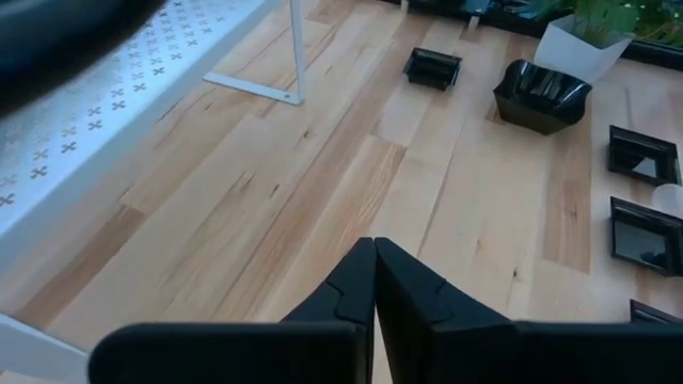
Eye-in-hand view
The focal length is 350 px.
Question: To centre the small black dish near (541, 95) by trimming the frame, which side should I trim, left or right?
Answer: left

Question: To set a cup down right next to the small black dish near (541, 95), which side of the image should it go on, left or right?
Answer: right

Question: Compared with panning left, does panning the camera right carry more or less chance of the black plate near (646, 229) blocking the middle of the view?
Answer: more

